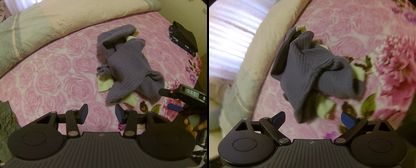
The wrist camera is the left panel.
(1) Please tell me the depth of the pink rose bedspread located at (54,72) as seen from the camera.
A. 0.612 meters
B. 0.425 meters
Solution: B. 0.425 meters
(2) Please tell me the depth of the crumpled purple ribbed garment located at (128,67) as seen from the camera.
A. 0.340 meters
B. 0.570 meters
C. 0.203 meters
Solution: A. 0.340 meters
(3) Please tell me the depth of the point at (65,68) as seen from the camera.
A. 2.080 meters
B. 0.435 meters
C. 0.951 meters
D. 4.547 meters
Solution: B. 0.435 meters
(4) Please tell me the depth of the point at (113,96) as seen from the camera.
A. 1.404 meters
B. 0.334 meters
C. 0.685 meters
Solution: B. 0.334 meters
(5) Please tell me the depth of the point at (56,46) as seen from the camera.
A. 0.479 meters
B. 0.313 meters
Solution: A. 0.479 meters
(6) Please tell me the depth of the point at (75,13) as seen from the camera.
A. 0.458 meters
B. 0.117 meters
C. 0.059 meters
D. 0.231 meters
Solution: A. 0.458 meters
